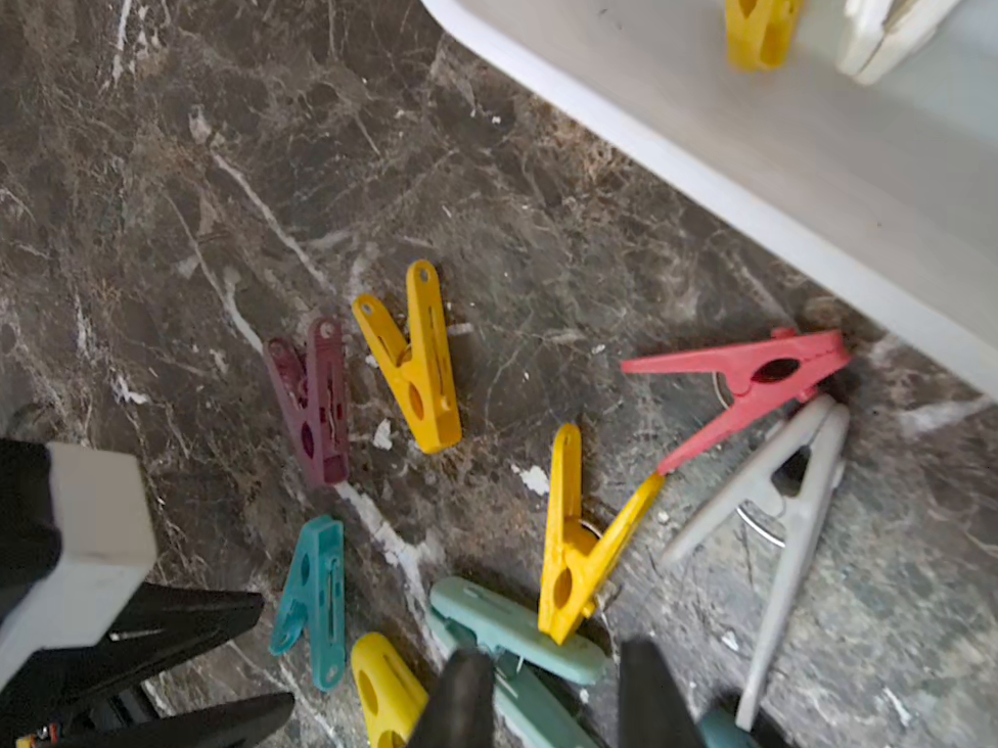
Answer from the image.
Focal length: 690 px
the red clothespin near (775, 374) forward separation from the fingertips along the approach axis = 3.2 in.
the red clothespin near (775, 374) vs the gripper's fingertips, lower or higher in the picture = Higher.
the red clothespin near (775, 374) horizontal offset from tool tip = Right: 2.1 in.
